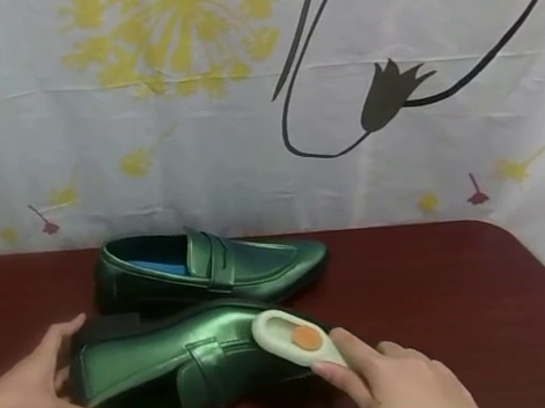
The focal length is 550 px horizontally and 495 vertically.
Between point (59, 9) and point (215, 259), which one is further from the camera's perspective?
point (215, 259)

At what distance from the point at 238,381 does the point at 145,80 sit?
0.367 metres

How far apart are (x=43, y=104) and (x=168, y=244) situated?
0.251m

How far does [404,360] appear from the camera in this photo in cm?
53.2

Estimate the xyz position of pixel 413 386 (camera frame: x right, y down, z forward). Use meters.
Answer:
(0.098, 0.150, 0.501)

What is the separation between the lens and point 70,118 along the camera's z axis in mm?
627

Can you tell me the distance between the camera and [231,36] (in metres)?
0.621

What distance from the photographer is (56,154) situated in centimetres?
65.4

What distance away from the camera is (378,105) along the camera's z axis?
741 millimetres

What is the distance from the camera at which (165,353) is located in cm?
57.0

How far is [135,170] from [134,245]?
0.105m

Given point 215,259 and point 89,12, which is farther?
point 215,259

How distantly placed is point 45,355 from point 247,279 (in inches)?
10.24

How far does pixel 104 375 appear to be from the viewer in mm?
558

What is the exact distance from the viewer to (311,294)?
0.753m

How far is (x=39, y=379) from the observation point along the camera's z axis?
19.91 inches

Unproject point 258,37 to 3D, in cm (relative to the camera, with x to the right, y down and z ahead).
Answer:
(-1.2, -21.0, 63.3)

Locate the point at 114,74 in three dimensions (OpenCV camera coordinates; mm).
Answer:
(-174, -163, 604)

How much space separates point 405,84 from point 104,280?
1.463 ft

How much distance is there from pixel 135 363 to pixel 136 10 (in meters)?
0.405
